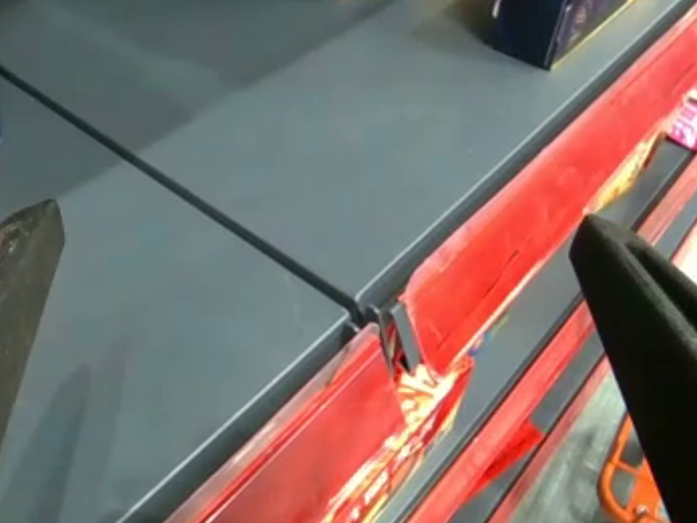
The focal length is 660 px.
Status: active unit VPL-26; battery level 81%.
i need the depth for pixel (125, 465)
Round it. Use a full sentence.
Measured from the camera, pixel (125, 465) is 19 cm away.
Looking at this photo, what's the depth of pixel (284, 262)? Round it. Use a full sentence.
Pixel (284, 262) appears at a camera distance of 25 cm.
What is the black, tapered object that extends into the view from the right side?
It is one of the gripper's fingers.
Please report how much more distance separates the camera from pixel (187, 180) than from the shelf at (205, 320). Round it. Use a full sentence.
Compared with the shelf at (205, 320), pixel (187, 180) is farther from the lens by 5 cm.
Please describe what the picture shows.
The picture shows a mostly empty grey store shelf with red strips along its front edge, further shelves below it, a dark box near the top, and two dark gripper fingers at the sides.
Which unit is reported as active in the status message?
Unit VPL-26
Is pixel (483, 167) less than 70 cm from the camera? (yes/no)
Yes
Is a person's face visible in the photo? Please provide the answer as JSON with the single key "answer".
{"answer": "no"}
